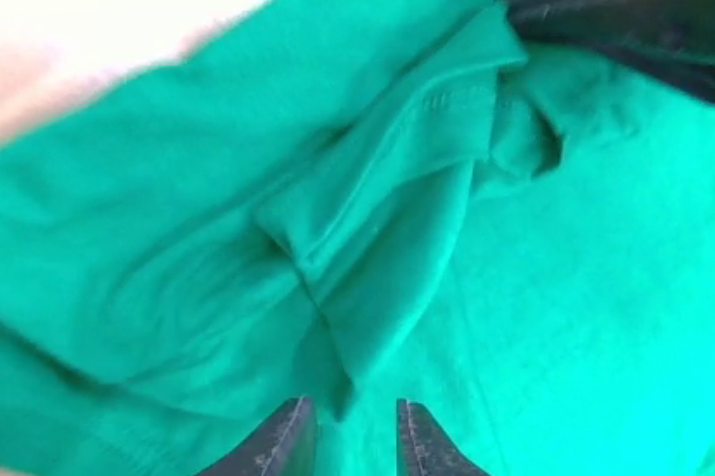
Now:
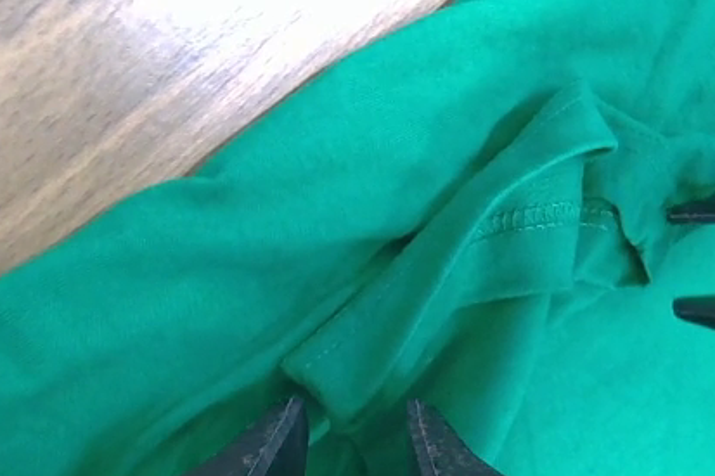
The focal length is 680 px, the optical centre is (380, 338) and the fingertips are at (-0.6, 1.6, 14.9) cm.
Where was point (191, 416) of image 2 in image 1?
[179, 252]
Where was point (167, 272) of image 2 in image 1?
[157, 135]
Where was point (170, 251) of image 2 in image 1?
[160, 118]
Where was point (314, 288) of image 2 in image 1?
[276, 157]
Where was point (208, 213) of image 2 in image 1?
[190, 90]
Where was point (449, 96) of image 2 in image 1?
[385, 12]
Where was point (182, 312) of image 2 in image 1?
[169, 169]
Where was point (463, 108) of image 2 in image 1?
[396, 23]
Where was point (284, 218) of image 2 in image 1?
[252, 100]
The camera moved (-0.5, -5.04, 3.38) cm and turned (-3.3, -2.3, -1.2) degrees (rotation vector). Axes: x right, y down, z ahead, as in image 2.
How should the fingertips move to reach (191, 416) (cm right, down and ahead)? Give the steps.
Match in image 1: (179, 252)
Lens distortion: small
Without the rotation = (179, 252) rotated by (3.3, 2.3, 1.2) degrees = (209, 209)
Shift in y = 209 - 416 = -207 px
Pixels from centre = 209 - 338 = -129 px
Depth = (focal length × move down - pixels from centre × move ahead) / shift = (680 × (-5.04) - (-129) × 3.38) / (-207) = (-3427.2 - (-436.02)) / (-207) = -2991.18 / (-207) = 14.5 cm
Right of the camera = (x - centre x) × depth / focal length = (191 - 380) × 14.5 / 680 = -4.0 cm
Down from the camera = (y - centre y) × depth / focal length = (416 - 338) × 14.5 / 680 = 1.7 cm
Offset = (right, down, depth) - fingertips = (-4.0, 1.7, 14.5) - (-0.6, 1.6, 14.9) = (-3.4, 0.1, -0.4) cm
Would the fingertips close on that exact spot? maybe
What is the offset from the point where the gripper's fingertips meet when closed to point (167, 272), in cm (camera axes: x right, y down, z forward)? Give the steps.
Match in image 1: (157, 135)
Lens distortion: small
Without the rotation = (157, 135) rotated by (3.3, 2.3, 1.2) degrees = (188, 90)
Shift in y = 90 - 272 = -182 px
Pixels from centre = 90 - 338 = -248 px
Depth = (focal length × move down - pixels from centre × move ahead) / shift = (680 × (-5.04) - (-248) × 3.38) / (-182) = (-3427.2 - (-838.24)) / (-182) = -2588.96 / (-182) = 14.2 cm
Right of the camera = (x - centre x) × depth / focal length = (167 - 380) × 14.2 / 680 = -4.4 cm
Down from the camera = (y - centre y) × depth / focal length = (272 - 338) × 14.2 / 680 = -1.4 cm
Offset = (right, down, depth) - fingertips = (-4.4, -1.4, 14.2) - (-0.6, 1.6, 14.9) = (-3.8, -3.0, -0.7) cm
Would the fingertips close on that exact spot? no
